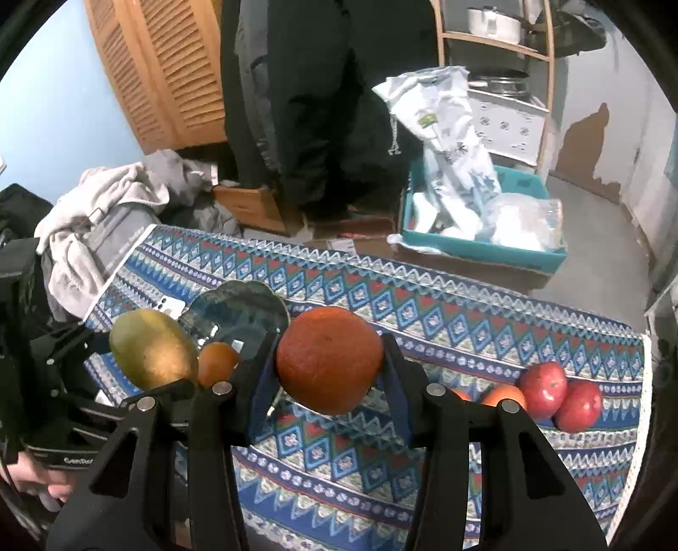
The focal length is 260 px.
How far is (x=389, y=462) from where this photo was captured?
0.765 ft

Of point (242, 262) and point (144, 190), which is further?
point (144, 190)

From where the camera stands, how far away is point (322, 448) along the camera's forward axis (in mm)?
246

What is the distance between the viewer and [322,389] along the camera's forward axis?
91mm

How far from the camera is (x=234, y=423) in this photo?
0.208 feet

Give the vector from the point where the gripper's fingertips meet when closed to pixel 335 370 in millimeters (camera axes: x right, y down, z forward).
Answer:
(2, -1, -37)

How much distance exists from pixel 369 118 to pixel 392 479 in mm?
627

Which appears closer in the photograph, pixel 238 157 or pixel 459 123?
pixel 459 123

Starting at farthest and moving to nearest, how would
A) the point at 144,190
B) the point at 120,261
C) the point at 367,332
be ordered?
the point at 144,190 > the point at 120,261 > the point at 367,332

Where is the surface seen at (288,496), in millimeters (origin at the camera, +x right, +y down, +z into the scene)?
(-43, 244, 206)

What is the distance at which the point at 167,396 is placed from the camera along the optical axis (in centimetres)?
12.4

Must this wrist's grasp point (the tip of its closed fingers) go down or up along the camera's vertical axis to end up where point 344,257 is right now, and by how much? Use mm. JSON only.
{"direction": "up", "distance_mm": 61}

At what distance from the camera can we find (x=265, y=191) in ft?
2.764

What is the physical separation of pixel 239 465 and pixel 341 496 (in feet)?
0.400

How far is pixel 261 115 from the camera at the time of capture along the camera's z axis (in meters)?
0.496

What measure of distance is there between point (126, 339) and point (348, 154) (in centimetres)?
59.0

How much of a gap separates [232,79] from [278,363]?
0.655m

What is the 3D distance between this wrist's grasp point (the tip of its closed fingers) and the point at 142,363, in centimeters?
12.6

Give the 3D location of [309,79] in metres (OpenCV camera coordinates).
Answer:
(-0.035, -0.367, 0.393)

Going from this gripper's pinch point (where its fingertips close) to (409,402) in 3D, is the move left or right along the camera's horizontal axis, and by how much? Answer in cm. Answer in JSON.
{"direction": "right", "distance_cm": 2.4}

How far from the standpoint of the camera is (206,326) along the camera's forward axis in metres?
0.377

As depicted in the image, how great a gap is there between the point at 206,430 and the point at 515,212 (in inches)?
21.66

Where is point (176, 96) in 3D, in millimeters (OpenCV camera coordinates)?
(-512, -601, 621)

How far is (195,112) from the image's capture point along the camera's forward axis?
662mm

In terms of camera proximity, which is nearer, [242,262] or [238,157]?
[242,262]

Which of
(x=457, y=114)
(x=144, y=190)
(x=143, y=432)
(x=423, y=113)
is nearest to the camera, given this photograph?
(x=143, y=432)

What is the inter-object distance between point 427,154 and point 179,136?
885mm
